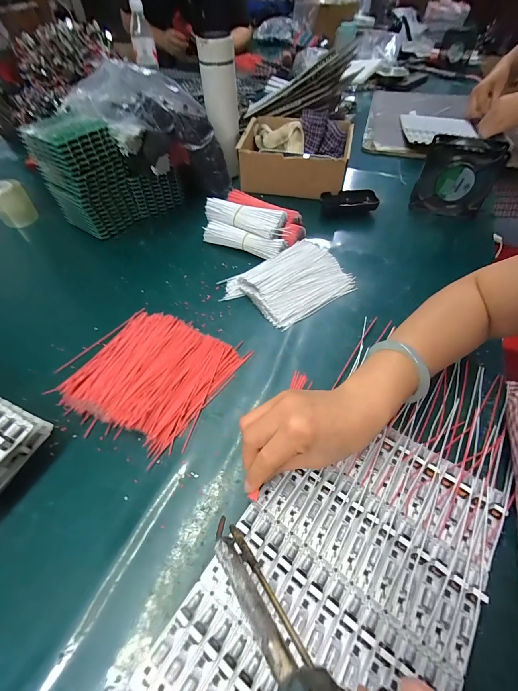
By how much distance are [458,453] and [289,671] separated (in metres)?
0.26

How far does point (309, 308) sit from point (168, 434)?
10.16 inches

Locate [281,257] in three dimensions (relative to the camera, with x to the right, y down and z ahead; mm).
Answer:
(36, -143, 487)

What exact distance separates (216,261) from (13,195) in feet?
1.43

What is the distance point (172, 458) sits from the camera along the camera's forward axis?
31.9 cm

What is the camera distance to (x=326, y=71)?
1.964 feet

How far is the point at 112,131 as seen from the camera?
0.50 meters

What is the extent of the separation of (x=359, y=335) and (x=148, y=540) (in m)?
0.34

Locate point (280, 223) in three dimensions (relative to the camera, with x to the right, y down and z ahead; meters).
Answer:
(0.037, -0.211, 0.521)

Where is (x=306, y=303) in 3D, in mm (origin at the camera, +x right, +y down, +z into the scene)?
(70, -63, 448)

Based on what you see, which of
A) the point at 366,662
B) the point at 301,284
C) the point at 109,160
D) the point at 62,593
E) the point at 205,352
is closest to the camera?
the point at 366,662

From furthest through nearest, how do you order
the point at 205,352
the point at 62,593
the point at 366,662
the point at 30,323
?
1. the point at 30,323
2. the point at 205,352
3. the point at 62,593
4. the point at 366,662

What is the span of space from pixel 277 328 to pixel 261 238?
0.18 m

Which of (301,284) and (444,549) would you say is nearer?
(444,549)

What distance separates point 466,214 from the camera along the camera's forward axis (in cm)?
57.3

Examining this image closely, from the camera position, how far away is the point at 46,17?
55.5 cm

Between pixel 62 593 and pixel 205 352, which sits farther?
pixel 205 352

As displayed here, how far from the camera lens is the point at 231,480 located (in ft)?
1.00

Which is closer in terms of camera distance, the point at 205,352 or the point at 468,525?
the point at 468,525

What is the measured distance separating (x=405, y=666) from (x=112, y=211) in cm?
69.4

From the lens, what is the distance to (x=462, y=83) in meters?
1.10

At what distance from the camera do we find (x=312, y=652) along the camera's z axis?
22.6 centimetres

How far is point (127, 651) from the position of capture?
22.9cm
